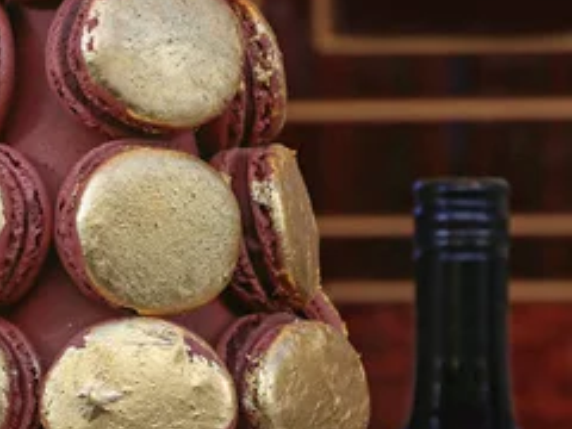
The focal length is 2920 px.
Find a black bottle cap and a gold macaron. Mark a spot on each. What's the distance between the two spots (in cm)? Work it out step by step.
Black bottle cap: pixel (461, 215), depth ≈ 95.9 cm
Gold macaron: pixel (139, 408), depth ≈ 70.1 cm
Offset across the image ≈ 12.4 cm
Depth offset = 95.9 − 70.1 = 25.8 cm
Total distance = √(offset across the image² + depth offset²) = √(12.4² + 25.8²) = 28.6 cm
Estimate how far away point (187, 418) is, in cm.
70.4
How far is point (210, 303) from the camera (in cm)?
73.6
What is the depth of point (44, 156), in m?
0.731
